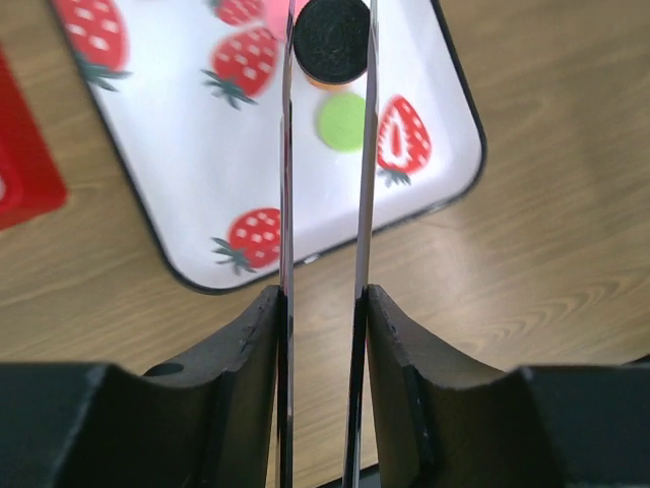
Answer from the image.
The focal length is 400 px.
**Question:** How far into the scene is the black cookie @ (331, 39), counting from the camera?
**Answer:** Approx. 15.4 cm

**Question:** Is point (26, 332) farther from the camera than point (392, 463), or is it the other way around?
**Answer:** Point (26, 332)

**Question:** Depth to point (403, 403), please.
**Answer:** Approx. 7.2 cm

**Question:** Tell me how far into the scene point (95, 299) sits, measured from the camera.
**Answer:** Approx. 31.3 cm

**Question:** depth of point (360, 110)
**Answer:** Approx. 31.0 cm

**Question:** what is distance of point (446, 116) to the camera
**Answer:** Approx. 31.5 cm

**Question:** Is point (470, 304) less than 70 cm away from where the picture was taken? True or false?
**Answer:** True

